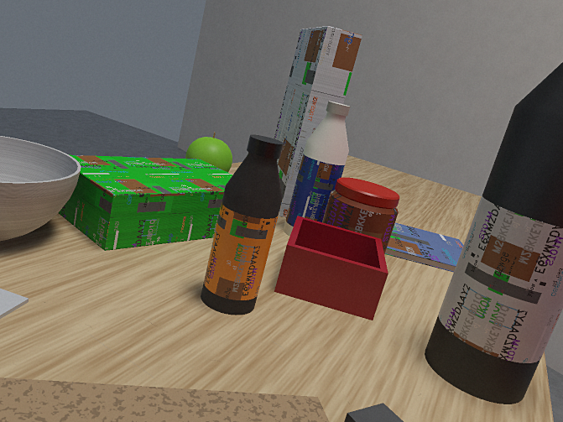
Is the box at pixel [145, 200] at a shallower depth than the surface at [175, 390]?
(A) Yes
(B) No
Answer: B
What's the camera depth reading for the bin at pixel [332, 272]?
(A) 100.7 centimeters
(B) 25.5 centimeters
(C) 50.7 centimeters
(D) 200.1 centimeters
Answer: C
Compute the depth of the surface at [398, 245] in camera coordinates.
(A) 16.5 centimeters
(B) 35.3 centimeters
(C) 7.7 centimeters
(D) 75.7 centimeters
Answer: D
